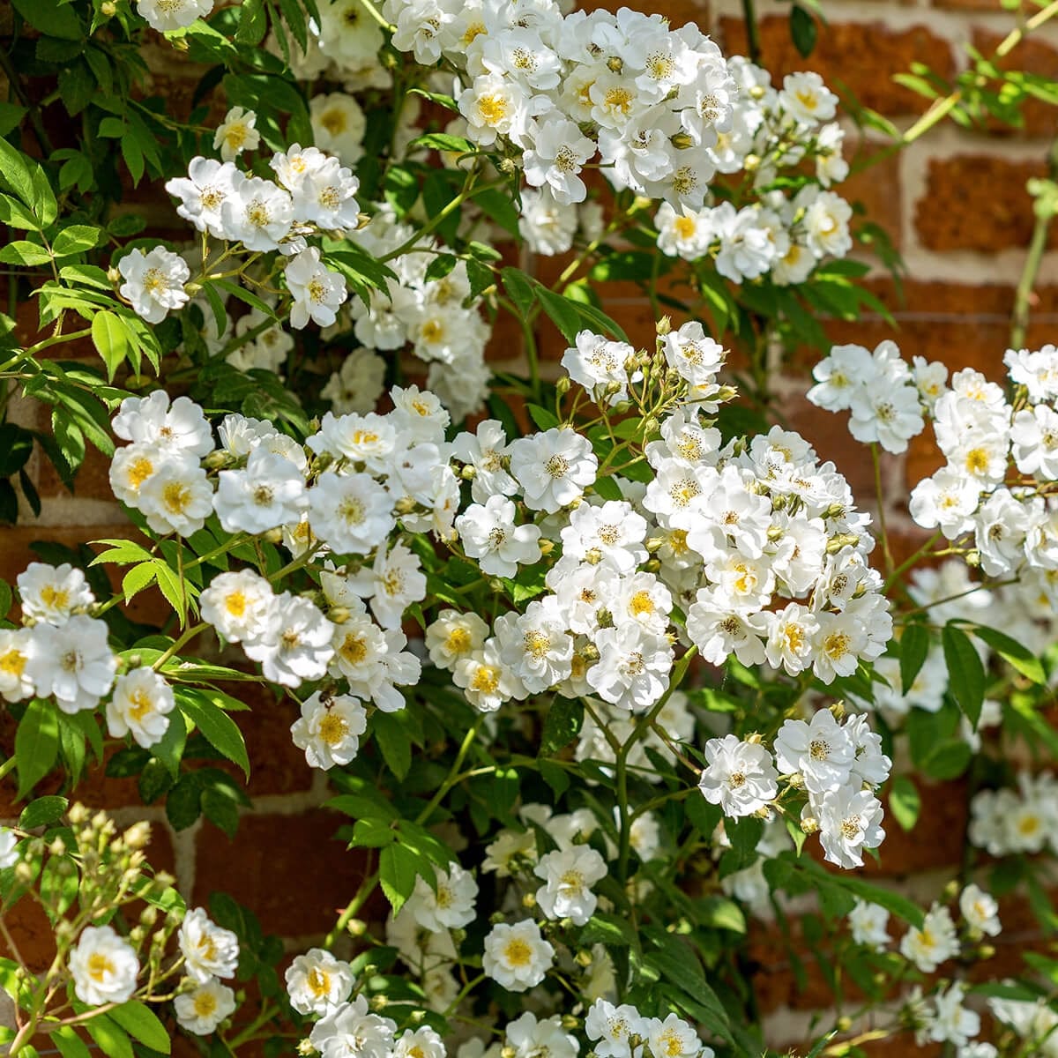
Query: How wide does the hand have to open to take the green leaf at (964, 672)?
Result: 0.02 meters
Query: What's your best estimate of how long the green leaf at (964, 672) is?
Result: 0.06 meters
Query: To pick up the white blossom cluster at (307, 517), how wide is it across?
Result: 0.20 meters
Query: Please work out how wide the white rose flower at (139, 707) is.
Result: 0.04 meters
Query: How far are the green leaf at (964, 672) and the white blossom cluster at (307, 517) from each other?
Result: 0.45 meters
